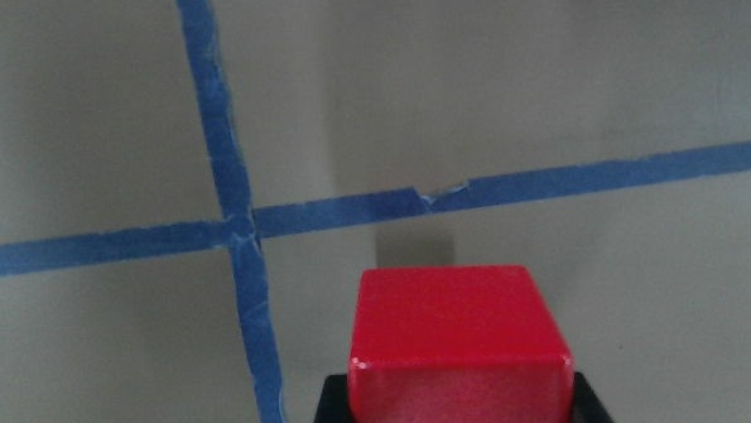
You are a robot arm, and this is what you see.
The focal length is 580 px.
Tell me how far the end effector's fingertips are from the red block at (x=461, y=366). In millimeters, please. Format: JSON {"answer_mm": 39}
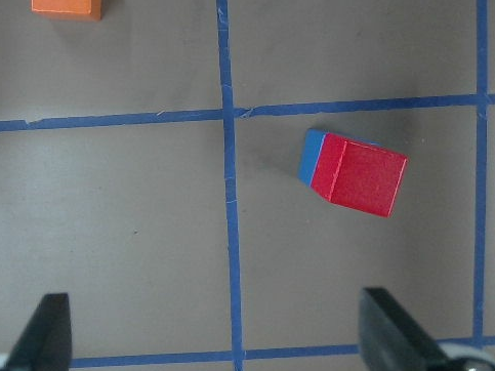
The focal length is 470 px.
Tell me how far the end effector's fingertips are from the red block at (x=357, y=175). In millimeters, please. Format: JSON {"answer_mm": 233}
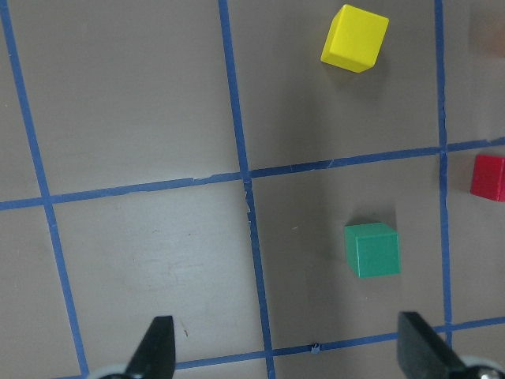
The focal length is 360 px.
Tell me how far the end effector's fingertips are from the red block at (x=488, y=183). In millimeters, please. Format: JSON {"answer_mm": 380}
